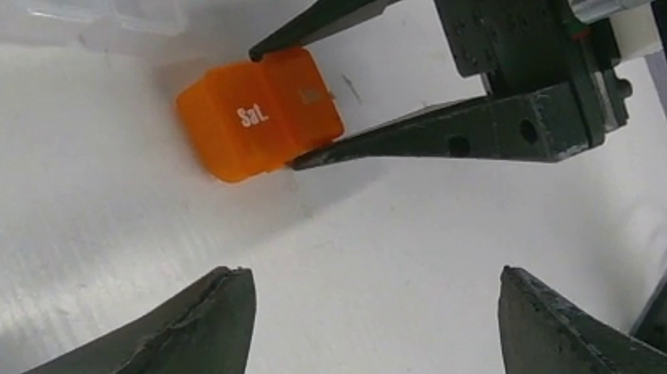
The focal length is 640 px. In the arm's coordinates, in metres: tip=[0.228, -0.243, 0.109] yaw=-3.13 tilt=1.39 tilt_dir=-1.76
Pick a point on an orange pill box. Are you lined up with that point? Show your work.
Orange pill box: at (252, 116)
Where the gripper would land if lowered vertically: (166, 338)
Offset right in the image ≈ 0.008 m
Offset up in the image ≈ 0.076 m
Image right, in the arm's axes = (cos(yaw), sin(yaw)) = (cos(-3.13), sin(-3.13)) = (-1.000, -0.012)
Image up, in the arm's axes = (-sin(yaw), cos(yaw)) = (0.012, -1.000)
Move = offset right · image right + offset up · image up = 0.008 · (-1.000, -0.012) + 0.076 · (0.012, -1.000) = (-0.007, -0.076) m
New position = tip + move = (0.228, -0.243) + (-0.007, -0.076) = (0.221, -0.319) m
Length of the move = √((-0.007)² + (-0.076)²) = 0.076 m
Lined up (within 0.02 m)? 0.076 ≥ 0.02, so no
